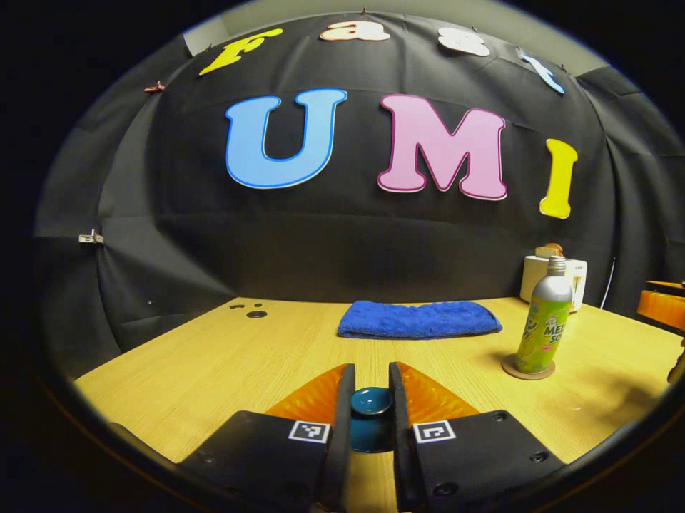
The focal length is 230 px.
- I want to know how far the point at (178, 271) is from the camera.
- Approximately 58.8 centimetres.
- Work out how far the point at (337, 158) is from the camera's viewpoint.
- Approximately 51.4 centimetres.
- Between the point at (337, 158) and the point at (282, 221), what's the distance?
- Approximately 22.6 centimetres.
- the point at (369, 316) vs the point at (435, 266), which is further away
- The point at (435, 266).
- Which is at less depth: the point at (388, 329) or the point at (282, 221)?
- The point at (388, 329).
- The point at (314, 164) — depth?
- Approximately 51.5 centimetres.
